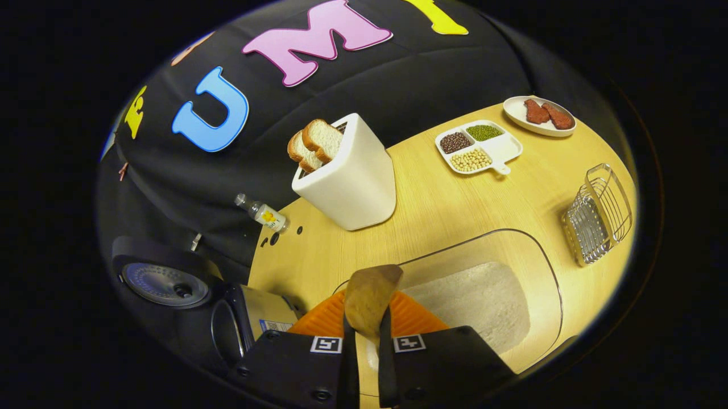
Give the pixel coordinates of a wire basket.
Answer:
(597, 213)

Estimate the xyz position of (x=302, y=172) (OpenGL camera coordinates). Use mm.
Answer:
(-103, 67, -282)

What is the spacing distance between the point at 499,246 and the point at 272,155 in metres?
0.625

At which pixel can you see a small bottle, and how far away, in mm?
(261, 213), 463 mm

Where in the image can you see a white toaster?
[347,181]

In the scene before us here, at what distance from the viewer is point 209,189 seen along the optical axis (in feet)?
1.767

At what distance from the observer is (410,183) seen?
359mm

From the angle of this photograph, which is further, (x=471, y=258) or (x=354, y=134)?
(x=354, y=134)

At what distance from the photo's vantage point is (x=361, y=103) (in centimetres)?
43.2

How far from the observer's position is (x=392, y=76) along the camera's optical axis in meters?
0.374

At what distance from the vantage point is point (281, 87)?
348mm

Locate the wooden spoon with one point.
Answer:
[370,298]

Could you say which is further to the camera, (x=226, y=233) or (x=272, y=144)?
(x=226, y=233)

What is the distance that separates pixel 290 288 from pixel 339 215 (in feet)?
0.841

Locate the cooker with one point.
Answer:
(228, 324)

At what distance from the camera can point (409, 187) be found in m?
0.356

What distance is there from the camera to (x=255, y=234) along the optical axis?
2.573ft

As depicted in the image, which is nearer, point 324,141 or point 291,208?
point 324,141

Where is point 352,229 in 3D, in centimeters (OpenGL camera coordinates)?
(-2.5, -4.6, -36.2)

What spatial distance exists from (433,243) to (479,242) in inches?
2.87

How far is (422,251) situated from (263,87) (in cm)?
58.9

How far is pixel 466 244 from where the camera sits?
22.9 cm

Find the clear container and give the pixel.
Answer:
(546, 267)
